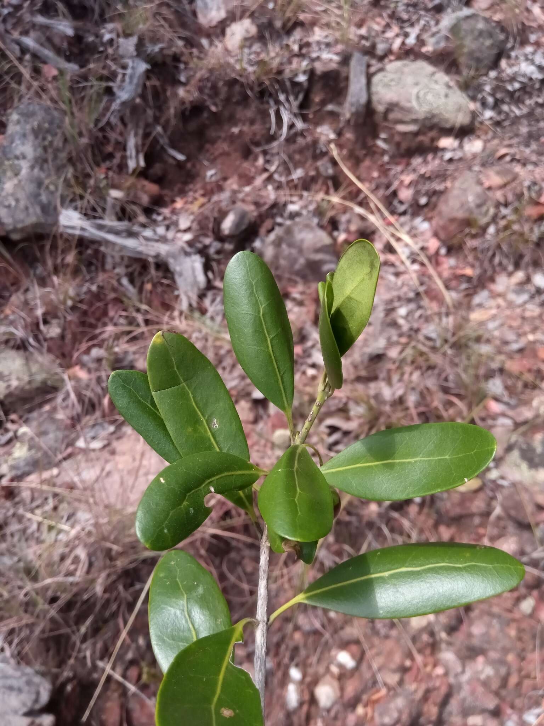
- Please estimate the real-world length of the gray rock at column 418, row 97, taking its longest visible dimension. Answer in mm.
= 199
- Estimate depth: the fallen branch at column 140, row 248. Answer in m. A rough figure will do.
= 1.07
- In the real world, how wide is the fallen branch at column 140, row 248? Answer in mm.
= 57
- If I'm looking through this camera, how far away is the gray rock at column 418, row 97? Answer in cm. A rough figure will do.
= 115
